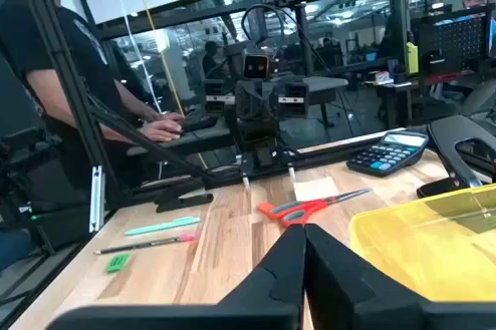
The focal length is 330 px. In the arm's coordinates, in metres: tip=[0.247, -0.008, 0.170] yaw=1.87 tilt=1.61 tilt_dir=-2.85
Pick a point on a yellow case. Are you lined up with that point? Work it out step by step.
Yellow case: at (484, 244)
Going straight down, the gripper lands: below the picture
Error right in the picture ≈ 0.209 m
Error up in the picture ≈ 0.243 m
Picture right, in the arm's axes = (cos(yaw), sin(yaw)) = (cos(1.87), sin(1.87)) = (-0.295, 0.956)
Picture up, in the arm's axes = (-sin(yaw), cos(yaw)) = (-0.956, -0.295)
Move = error right × picture right + error up × picture up = 0.209 × (-0.295, 0.956) + 0.243 × (-0.956, -0.295) = (-0.294, 0.128) m
Goal = tip + move = (0.247, -0.008) + (-0.294, 0.128) = (-0.047, 0.120) m
Distance to move = √((-0.294)² + 0.128²) = 0.321 m
Lined up (within 0.02 m)? 0.321 ≥ 0.02, so no
